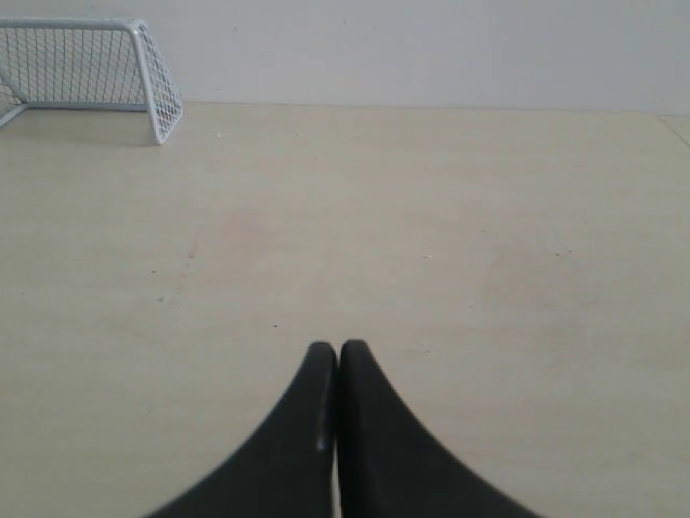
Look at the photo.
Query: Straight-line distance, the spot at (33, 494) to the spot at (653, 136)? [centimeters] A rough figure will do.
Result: Straight line: 69 centimeters.
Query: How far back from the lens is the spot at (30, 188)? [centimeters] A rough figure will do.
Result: About 51 centimeters from the camera.
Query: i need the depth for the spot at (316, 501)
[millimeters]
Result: Its depth is about 63 millimeters.
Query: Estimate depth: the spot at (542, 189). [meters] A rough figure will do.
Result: About 0.53 meters.
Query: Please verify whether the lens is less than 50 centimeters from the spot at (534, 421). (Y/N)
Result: Y
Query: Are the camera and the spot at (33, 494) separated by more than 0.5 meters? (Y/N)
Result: N
